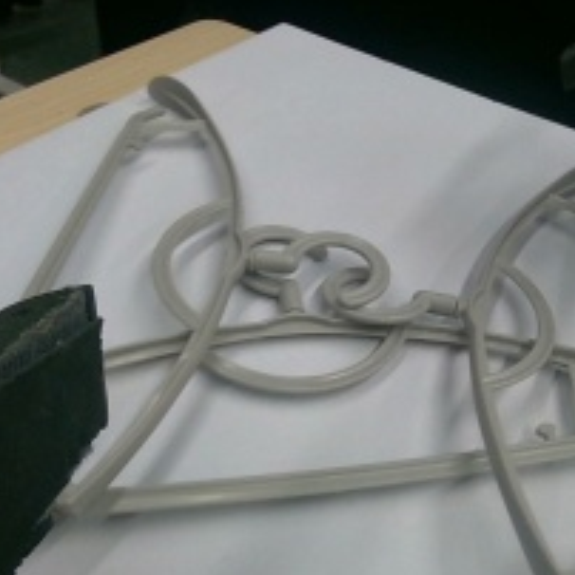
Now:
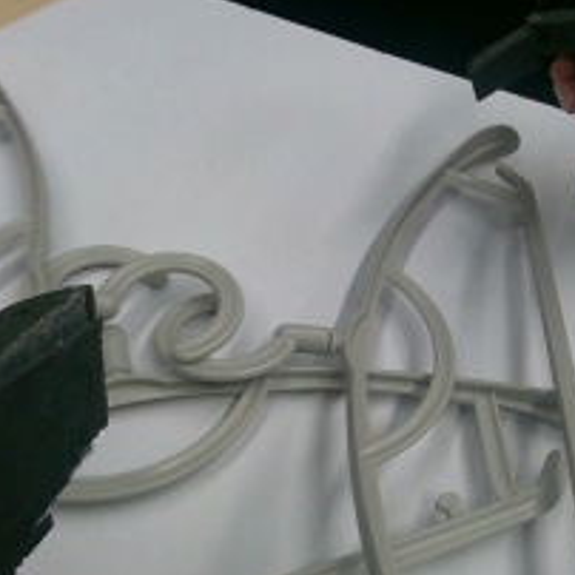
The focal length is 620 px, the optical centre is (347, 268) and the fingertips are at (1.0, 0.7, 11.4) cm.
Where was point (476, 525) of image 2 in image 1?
[569, 447]
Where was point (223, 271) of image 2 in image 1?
[374, 249]
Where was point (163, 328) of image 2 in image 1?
[328, 285]
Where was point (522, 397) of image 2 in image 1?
out of view
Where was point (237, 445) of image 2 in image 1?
[382, 373]
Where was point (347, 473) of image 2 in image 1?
[471, 397]
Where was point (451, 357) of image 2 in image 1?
[551, 328]
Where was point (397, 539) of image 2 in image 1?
[510, 446]
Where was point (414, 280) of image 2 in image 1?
[522, 272]
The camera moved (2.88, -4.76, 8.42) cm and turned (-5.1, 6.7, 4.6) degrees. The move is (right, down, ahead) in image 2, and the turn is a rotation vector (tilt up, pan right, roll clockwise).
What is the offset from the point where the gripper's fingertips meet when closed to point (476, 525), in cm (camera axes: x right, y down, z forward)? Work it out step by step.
Match in image 1: (569, 447)
Lens distortion: small
Without the rotation = (569, 447) rotated by (5.1, -6.7, -4.6) degrees = (497, 369)
Parallax in y = 369 - 525 = -156 px
Pixels from centre = 369 - 268 = 101 px
Depth = (focal length × move down - pixels from centre × move ahead) / parallax = (620 × (-4.76) - 101 × 8.42) / (-156) = (-2951.2 - 850.42) / (-156) = -3801.62 / (-156) = 24.4 cm
Right of the camera = (x - centre x) × depth / focal length = (476 - 347) × 24.4 / 620 = 5.1 cm
Down from the camera = (y - centre y) × depth / focal length = (525 - 268) × 24.4 / 620 = 10.1 cm
From the fingertips = (right, down, depth) - fingertips = (5.1, 10.1, 24.4) - (1.0, 0.7, 11.4) = (4.1, 9.4, 13.0) cm
Would the fingertips close on that exact spot? no
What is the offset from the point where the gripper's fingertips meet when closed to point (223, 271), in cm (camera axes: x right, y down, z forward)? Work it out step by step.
Match in image 1: (374, 249)
Lens distortion: small
Without the rotation = (374, 249) rotated by (5.1, -6.7, -4.6) degrees = (298, 194)
Parallax in y = 194 - 271 = -77 px
Pixels from centre = 194 - 268 = -74 px
Depth = (focal length × move down - pixels from centre × move ahead) / parallax = (620 × (-4.76) - (-74) × 8.42) / (-77) = (-2951.2 - (-623.08)) / (-77) = -2328.12 / (-77) = 30.2 cm
Right of the camera = (x - centre x) × depth / focal length = (223 - 347) × 30.2 / 620 = -6.0 cm
Down from the camera = (y - centre y) × depth / focal length = (271 - 268) × 30.2 / 620 = 0.1 cm
From the fingertips = (right, down, depth) - fingertips = (-6.0, 0.1, 30.2) - (1.0, 0.7, 11.4) = (-7.0, -0.6, 18.8) cm
Would the fingertips close on that exact spot? no
